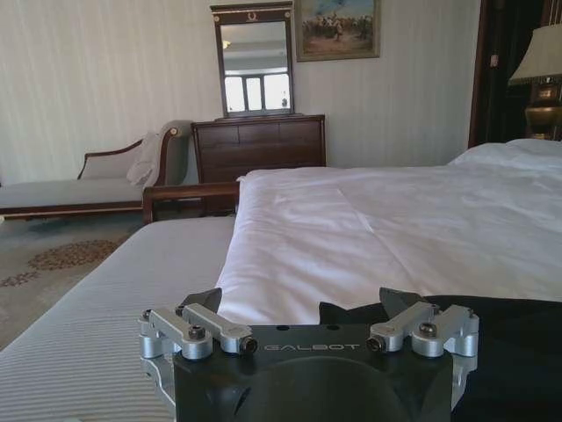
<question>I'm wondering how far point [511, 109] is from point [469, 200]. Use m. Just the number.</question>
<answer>3.05</answer>
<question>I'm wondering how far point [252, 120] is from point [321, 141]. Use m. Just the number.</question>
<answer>0.63</answer>
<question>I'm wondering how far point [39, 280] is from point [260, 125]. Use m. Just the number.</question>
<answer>1.97</answer>
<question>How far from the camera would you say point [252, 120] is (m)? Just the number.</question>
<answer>2.99</answer>
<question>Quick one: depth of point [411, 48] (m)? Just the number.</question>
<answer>3.34</answer>
